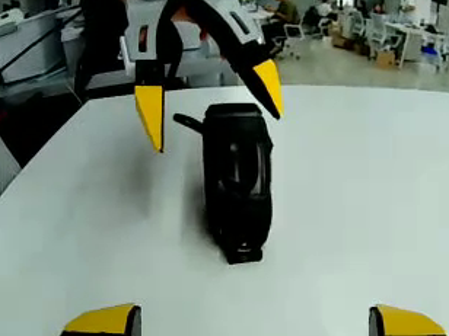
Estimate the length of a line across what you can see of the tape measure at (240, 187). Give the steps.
Real span ≈ 11.3 cm
Opposite edges: (216, 103), (261, 258)
Span in the image = √((261 − 216)² + (258 − 103)²) = 161 px
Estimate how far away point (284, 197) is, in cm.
26.8
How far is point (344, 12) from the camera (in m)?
4.97
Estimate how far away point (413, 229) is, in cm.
22.6
